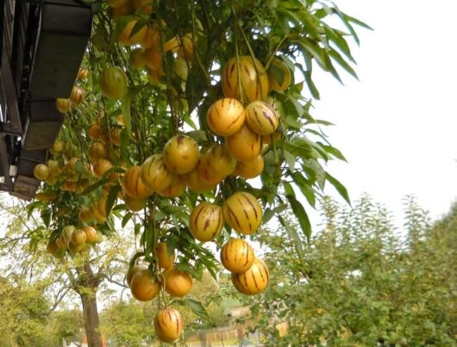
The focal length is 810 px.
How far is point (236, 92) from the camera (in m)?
1.180
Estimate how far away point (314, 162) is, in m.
1.263
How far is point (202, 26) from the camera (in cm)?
133.6
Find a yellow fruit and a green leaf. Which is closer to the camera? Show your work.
Yellow fruit: at (246, 78), depth ≈ 117.2 cm
Green leaf: at (194, 307), depth ≈ 152.3 cm
Comparison: 117.2 < 152.3
Closer: yellow fruit
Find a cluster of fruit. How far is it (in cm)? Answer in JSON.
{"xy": [73, 240], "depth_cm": 234.3}
